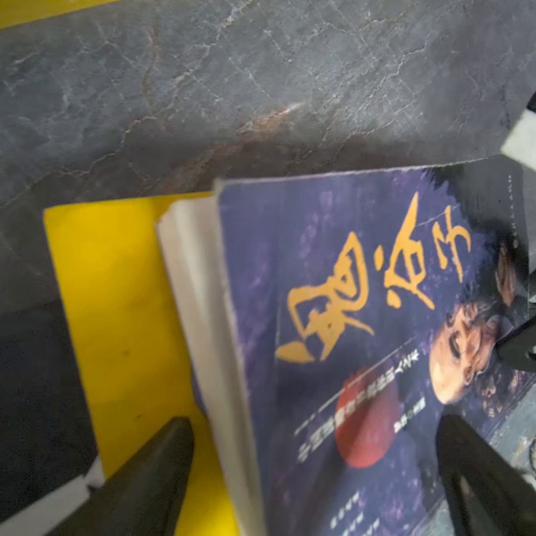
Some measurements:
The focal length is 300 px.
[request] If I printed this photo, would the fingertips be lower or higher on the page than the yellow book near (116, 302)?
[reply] In the photo, the fingertips appear lower than the yellow book near (116, 302).
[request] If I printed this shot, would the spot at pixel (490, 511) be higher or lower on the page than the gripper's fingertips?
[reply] The spot at pixel (490, 511) is lower in the shot.
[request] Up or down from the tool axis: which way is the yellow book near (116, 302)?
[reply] Move up.
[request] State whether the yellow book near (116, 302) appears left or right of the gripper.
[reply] Left, no doubt.
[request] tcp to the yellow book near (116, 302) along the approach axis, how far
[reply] Something like 1.3 cm.
